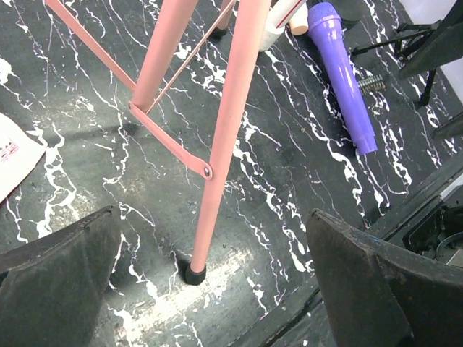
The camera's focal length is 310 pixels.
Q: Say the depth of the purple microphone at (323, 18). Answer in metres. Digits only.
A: 0.450
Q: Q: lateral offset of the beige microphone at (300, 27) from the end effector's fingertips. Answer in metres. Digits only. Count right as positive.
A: 0.125
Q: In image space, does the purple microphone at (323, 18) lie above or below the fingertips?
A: above
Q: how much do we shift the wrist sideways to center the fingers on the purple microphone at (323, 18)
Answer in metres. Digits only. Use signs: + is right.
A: 0.157
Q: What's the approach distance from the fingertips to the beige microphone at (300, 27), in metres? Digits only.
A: 0.380
